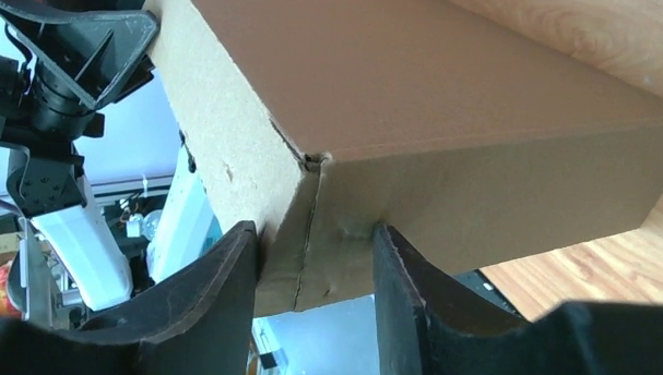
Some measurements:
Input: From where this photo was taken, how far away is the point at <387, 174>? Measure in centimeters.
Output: About 13.5 centimeters from the camera.
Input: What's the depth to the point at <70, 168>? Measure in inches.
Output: It's roughly 16.8 inches from the lens.
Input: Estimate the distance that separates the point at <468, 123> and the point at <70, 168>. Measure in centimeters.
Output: 39.8 centimeters
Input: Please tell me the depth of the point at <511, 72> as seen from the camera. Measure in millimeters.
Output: Estimated at 209 millimeters.
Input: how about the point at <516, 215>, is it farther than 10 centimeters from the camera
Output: yep
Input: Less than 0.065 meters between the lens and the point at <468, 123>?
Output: nope
